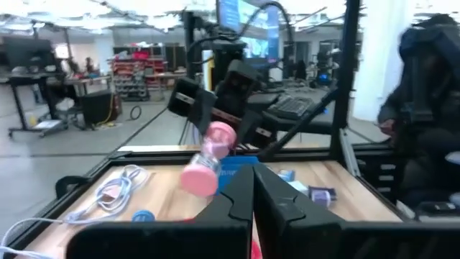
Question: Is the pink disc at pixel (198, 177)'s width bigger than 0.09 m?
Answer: nope

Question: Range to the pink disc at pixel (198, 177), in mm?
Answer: 261 mm

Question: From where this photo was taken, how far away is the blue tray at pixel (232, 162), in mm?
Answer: 636 mm

